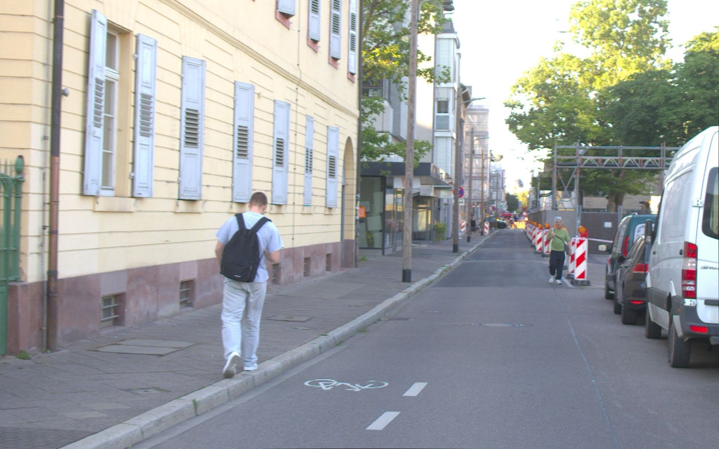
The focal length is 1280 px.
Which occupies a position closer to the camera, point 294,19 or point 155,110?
point 155,110

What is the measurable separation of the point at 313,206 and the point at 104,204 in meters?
14.2

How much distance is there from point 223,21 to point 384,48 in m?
21.5

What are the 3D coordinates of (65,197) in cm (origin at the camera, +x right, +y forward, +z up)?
(-298, 1312, 23)

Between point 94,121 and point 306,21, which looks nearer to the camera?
point 94,121

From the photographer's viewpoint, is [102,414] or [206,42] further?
[206,42]

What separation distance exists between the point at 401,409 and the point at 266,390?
69.0 inches

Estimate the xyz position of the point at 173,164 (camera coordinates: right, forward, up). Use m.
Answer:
(-2.50, 17.47, 0.76)

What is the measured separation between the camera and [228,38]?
20.4 meters

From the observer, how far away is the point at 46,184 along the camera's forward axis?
12958 mm

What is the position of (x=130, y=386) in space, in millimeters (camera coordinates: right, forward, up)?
(-1885, 10691, -1377)

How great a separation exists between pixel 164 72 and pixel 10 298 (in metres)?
5.01

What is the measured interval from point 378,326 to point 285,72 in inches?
319

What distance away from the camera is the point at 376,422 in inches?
380

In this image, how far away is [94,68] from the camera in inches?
561

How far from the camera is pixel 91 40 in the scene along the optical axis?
14.1 m

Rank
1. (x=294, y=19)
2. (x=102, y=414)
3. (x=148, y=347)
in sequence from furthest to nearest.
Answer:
(x=294, y=19) → (x=148, y=347) → (x=102, y=414)

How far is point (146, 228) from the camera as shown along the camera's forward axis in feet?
53.6

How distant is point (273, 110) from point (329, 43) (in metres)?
6.54

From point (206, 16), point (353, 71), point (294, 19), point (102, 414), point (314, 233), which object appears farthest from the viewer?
point (353, 71)

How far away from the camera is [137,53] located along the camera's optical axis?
52.2 ft

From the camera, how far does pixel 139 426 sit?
8.83m

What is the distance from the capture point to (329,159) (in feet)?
102
